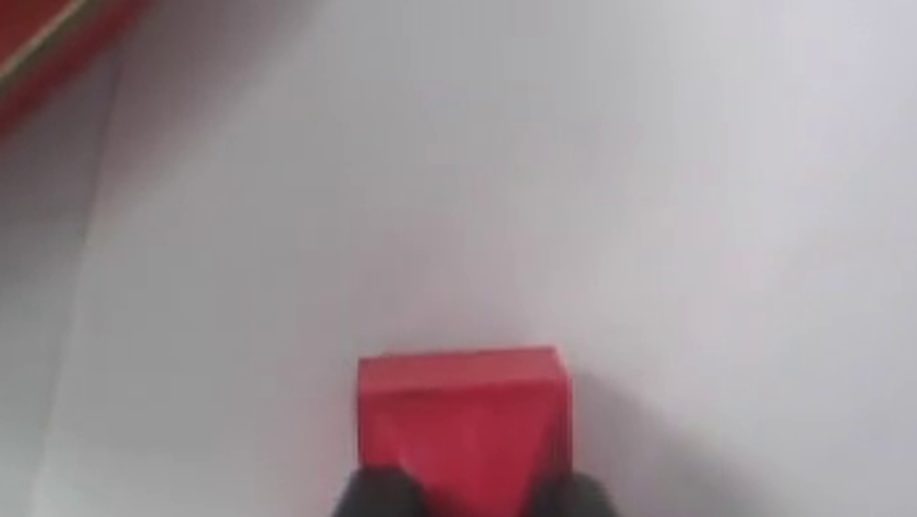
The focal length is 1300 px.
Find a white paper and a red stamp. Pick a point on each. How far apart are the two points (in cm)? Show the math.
White paper: at (732, 149), depth ~ 15.4 cm
Red stamp: at (465, 422), depth ~ 11.8 cm
Gap in the image plane ~ 4.2 cm
Depth gap = 15.4 - 11.8 = 3.6 cm
Distance = sqrt(gap in the image plane**2 + depth gap**2) = sqrt(4.2**2 + 3.6**2) = 5.5 cm
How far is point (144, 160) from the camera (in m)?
0.15
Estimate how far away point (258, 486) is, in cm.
15.0
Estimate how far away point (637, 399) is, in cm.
15.4
